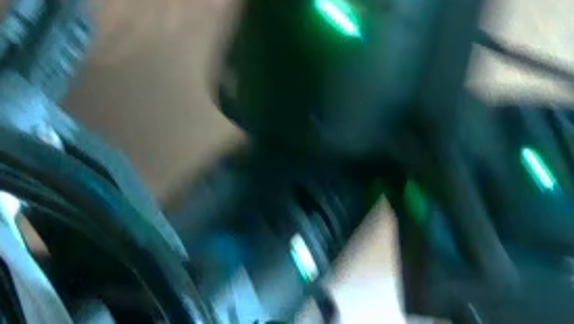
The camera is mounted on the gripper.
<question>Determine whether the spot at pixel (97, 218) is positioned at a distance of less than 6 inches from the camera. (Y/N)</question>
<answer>Y</answer>
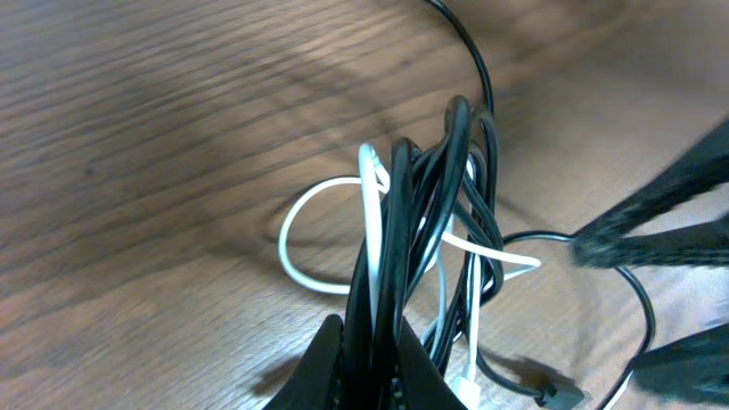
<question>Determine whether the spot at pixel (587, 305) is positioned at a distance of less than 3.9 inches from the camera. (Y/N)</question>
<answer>N</answer>
